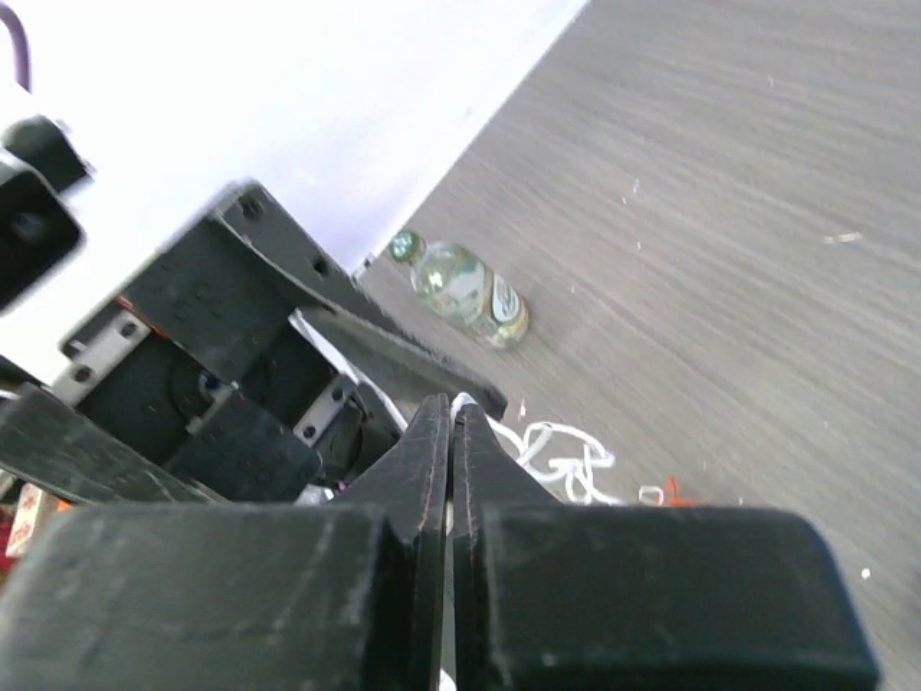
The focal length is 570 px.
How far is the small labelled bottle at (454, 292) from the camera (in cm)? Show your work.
Real size: about 5.8 cm
Edges: (439, 313), (480, 259)
Size in the image = sqrt((480 - 439)^2 + (313 - 259)^2) = 68 px
Distance from the camera = focal length * real size / size in the image = 570 * 5.8 / 68 = 48.6 cm
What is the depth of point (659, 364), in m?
0.469
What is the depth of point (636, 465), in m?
0.450
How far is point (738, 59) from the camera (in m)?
0.530
